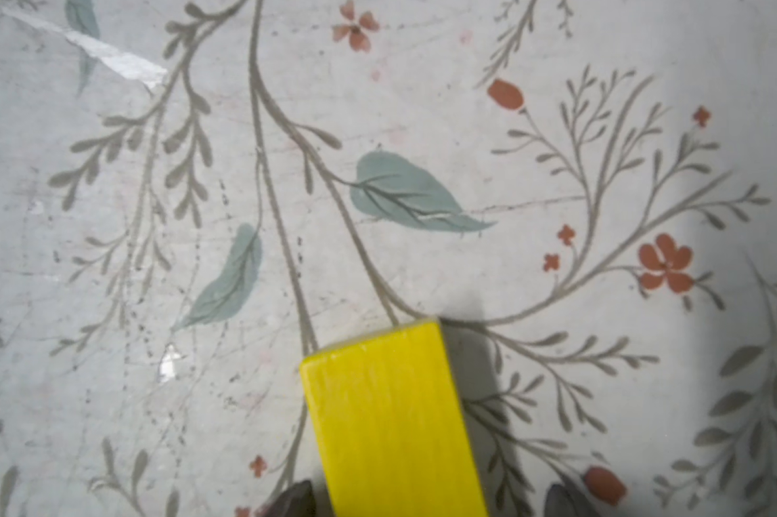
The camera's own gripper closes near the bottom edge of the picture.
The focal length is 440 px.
measured depth of the yellow block - 8 centimeters.
